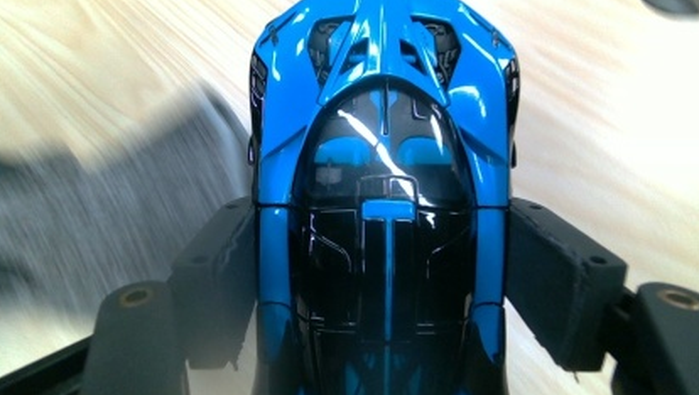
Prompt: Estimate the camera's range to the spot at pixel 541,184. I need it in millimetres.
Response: Maybe 183 millimetres.

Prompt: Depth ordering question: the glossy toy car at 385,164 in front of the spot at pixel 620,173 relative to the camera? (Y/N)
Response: Y.

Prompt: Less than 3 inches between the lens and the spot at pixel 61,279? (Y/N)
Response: N.

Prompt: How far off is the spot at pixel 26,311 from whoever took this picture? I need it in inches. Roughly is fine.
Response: 7 inches from the camera.

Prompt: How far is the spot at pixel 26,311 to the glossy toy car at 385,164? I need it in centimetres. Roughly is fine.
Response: Somewhere around 20 centimetres.

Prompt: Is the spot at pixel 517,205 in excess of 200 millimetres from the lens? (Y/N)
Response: N.

